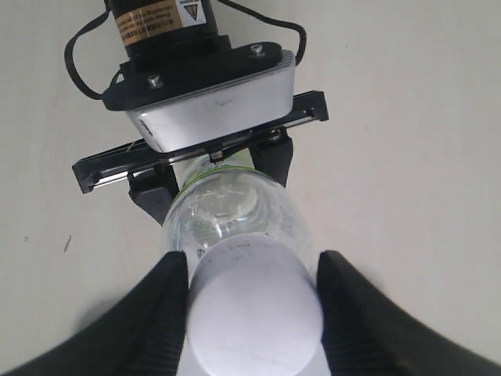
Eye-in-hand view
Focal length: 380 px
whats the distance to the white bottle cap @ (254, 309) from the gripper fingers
About 22 millimeters straight-line.

